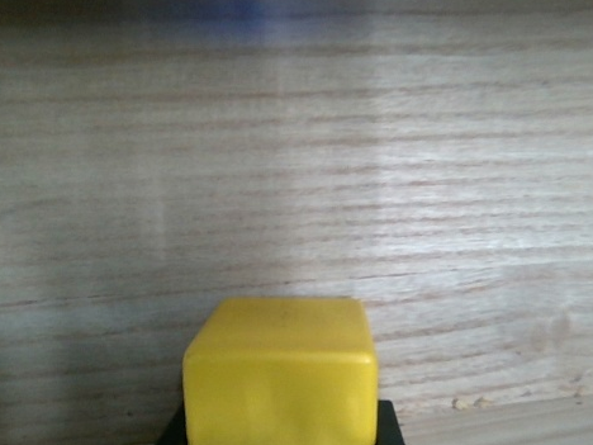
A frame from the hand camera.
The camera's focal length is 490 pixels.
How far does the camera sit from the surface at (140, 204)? The camera is 16.5 cm from the surface at (140, 204).
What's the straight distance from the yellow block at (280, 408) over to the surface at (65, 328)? Around 8.9 cm.
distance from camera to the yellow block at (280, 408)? 12.1 cm.
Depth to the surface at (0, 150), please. 16.1 cm from the camera.
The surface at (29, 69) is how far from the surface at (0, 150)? About 2.7 cm, straight-line.
